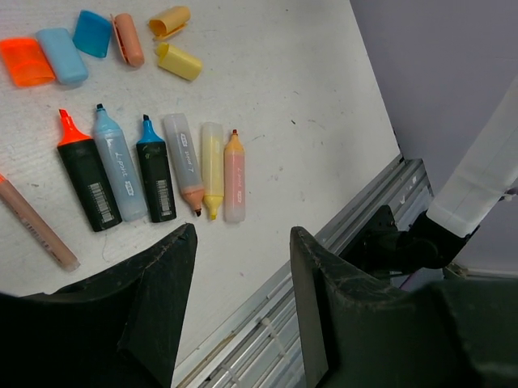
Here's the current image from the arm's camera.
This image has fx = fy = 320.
Would the loose caps near (64,55) go between two walls 10 mm apart?
no
Let me know the depth of the loose caps near (64,55).
Approximately 245 mm.
